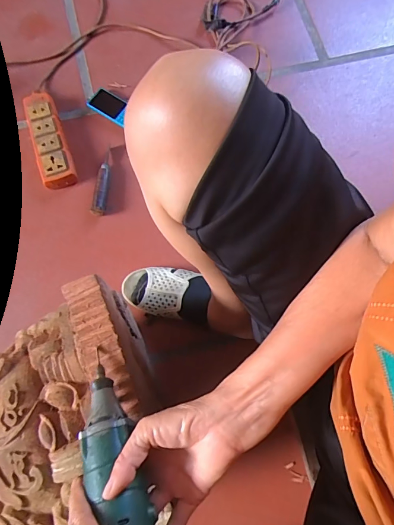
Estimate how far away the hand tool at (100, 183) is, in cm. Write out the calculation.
Edges: (108, 150), (97, 215)
True size across the line of sight ≈ 12.6 cm
Size in the image = √((108 - 97)² + (215 - 150)²) = 66 px
Focal length ≈ 350 px
Distance from the camera = focal length · true size / size in the image = 350 · 12.6 / 66 = 66.8 cm
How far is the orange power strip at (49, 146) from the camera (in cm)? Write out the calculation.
Edges: (35, 91), (62, 188)
True size across the line of sight ≈ 19.6 cm
Size in the image = √((62 - 35)² + (188 - 91)²) = 101 px
Distance from the camera = focal length · true size / size in the image = 350 · 19.6 / 101 = 67.9 cm
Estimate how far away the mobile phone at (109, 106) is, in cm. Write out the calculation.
Edges: (87, 101), (123, 124)
True size across the line of sight ≈ 8.9 cm
Size in the image = √((123 - 87)² + (124 - 101)²) = 43 px
Distance from the camera = focal length · true size / size in the image = 350 · 8.9 / 43 = 72.4 cm
